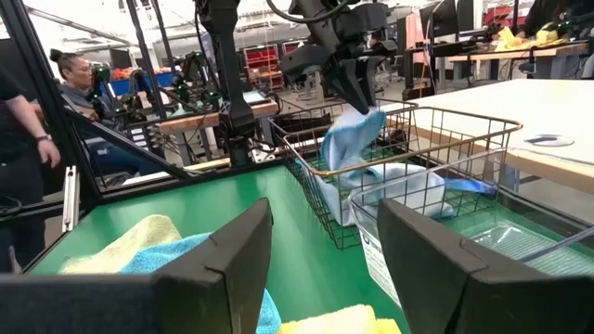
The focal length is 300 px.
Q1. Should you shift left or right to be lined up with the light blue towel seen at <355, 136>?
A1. It's right for the light blue towel seen at <355, 136>.

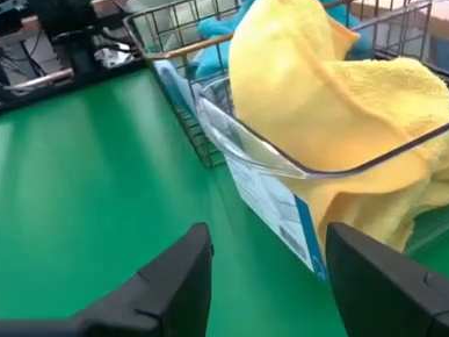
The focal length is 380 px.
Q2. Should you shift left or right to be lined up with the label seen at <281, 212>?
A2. It's right for the label seen at <281, 212>.

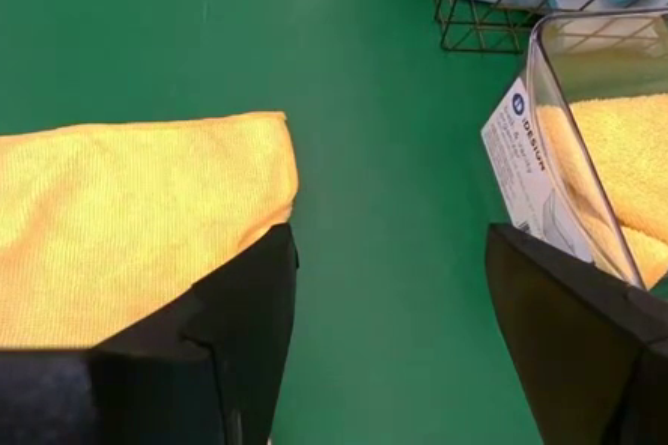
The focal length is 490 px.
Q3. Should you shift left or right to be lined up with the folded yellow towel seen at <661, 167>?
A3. It's right for the folded yellow towel seen at <661, 167>.

